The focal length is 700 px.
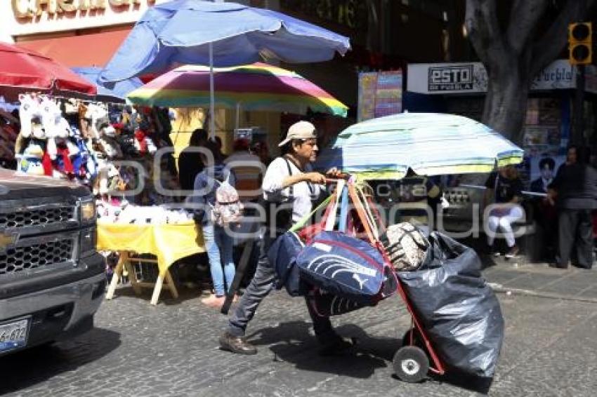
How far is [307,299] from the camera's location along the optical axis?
4941 millimetres

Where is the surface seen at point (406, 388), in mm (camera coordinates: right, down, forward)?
(728, 1287, 4727)

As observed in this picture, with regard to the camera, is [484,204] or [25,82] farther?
[484,204]

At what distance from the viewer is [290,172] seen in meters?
5.35

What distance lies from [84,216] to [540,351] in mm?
3684

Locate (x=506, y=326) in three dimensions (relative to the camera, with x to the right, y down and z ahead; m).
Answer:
(1.91, 1.18, 6.44)

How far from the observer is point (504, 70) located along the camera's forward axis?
11000 millimetres

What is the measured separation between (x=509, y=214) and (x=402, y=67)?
9093 millimetres

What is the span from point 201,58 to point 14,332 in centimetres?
513

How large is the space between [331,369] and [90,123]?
4.64m

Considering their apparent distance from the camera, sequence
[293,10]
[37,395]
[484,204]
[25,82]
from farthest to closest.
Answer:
[293,10] > [484,204] > [25,82] > [37,395]

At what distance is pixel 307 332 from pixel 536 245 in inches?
192

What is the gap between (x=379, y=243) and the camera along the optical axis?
188 inches

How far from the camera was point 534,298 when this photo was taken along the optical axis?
7.68m

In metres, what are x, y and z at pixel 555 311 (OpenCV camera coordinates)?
(2.59, 1.14, 7.06)

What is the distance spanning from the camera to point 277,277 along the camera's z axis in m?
5.11

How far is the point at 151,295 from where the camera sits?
7.69 metres

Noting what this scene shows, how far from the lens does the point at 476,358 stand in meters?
4.58

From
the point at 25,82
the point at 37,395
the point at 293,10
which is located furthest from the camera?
the point at 293,10

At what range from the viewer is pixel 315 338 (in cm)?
600

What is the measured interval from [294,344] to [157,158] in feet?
12.9

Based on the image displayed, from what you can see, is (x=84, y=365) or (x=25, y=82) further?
(x=25, y=82)

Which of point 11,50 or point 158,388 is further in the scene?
point 11,50
